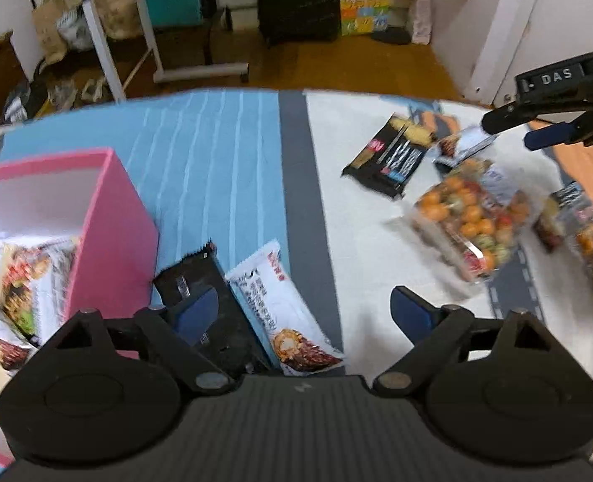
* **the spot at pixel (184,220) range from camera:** 10 in
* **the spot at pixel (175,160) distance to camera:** 12 in
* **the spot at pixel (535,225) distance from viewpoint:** 10 in
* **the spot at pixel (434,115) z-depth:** 13 in
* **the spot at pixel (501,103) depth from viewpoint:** 39 in
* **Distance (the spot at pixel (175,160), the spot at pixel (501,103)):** 51 in
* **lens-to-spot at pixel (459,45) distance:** 39 in
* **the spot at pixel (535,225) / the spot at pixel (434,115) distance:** 7 in
